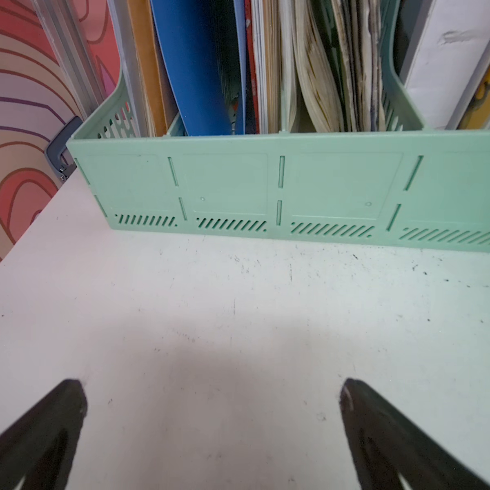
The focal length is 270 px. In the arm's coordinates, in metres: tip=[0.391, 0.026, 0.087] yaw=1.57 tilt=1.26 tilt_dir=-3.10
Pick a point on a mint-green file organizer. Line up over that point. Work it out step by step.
Mint-green file organizer: at (283, 191)
Where the gripper would land: (227, 446)
Error right in the image: about 0.052 m
Error up in the image: about 0.134 m
Image right, in the arm's axes = (cos(yaw), sin(yaw)) = (cos(1.57), sin(1.57)) = (0.001, 1.000)
Image up, in the arm's axes = (-sin(yaw), cos(yaw)) = (-1.000, 0.001)
Move = error right * image right + error up * image up = 0.052 * (0.001, 1.000) + 0.134 * (-1.000, 0.001) = (-0.134, 0.052) m
Target = tip + move = (0.391, 0.026) + (-0.134, 0.052) = (0.257, 0.078) m
Distance to move = sqrt((-0.134)^2 + 0.052^2) = 0.144 m
Lined up to begin with (within 0.02 m)? 0.144 >= 0.02, so no
